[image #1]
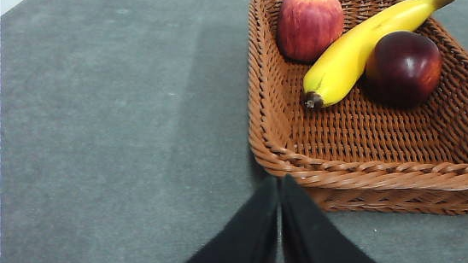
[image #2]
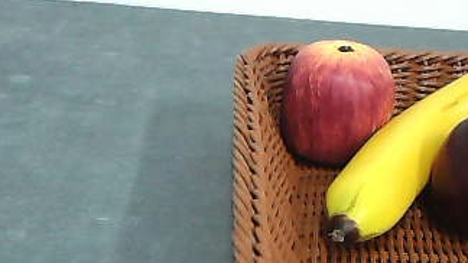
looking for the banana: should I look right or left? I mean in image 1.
right

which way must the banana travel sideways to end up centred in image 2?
left

